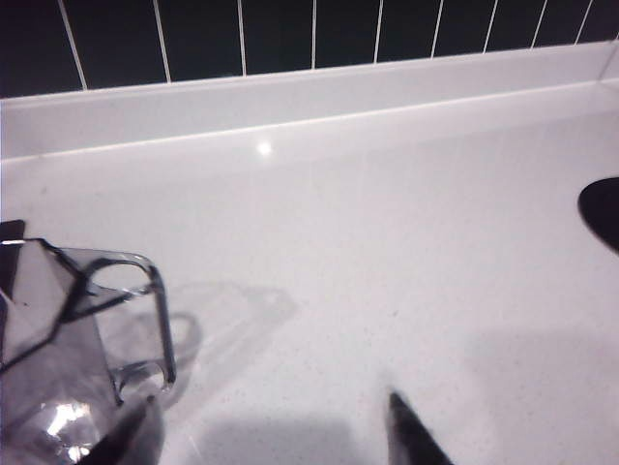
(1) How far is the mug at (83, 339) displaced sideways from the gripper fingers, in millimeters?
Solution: 95 to the left
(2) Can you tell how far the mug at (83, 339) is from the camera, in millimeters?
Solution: 195
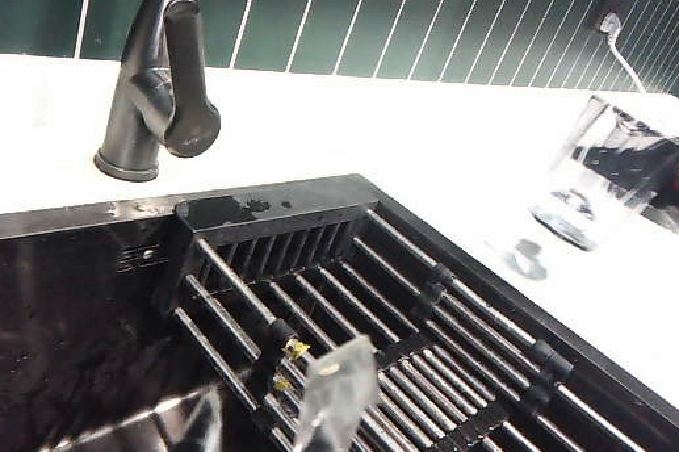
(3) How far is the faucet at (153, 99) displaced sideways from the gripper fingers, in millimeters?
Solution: 102 to the left
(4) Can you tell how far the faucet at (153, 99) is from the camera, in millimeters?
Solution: 394
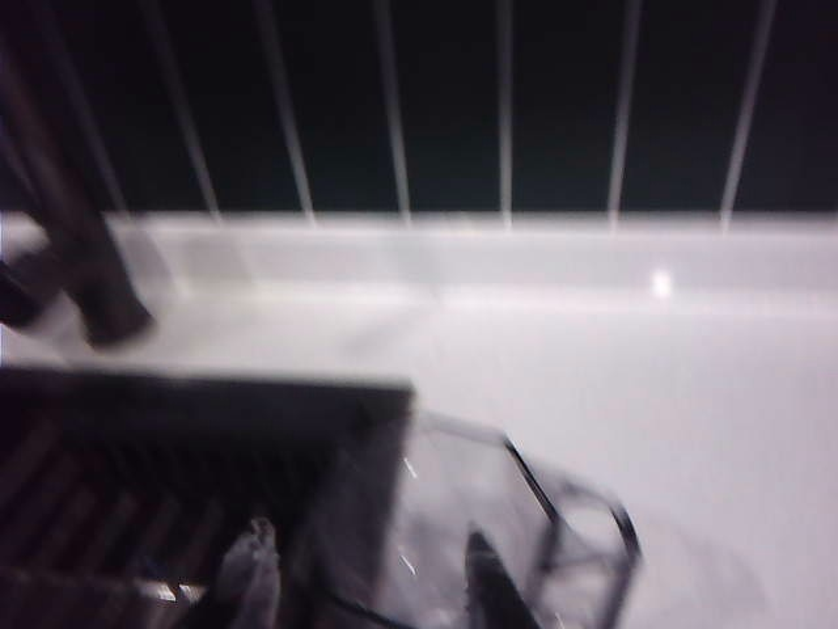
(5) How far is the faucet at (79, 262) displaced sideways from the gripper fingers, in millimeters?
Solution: 228 to the left
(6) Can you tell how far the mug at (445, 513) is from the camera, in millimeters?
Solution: 309
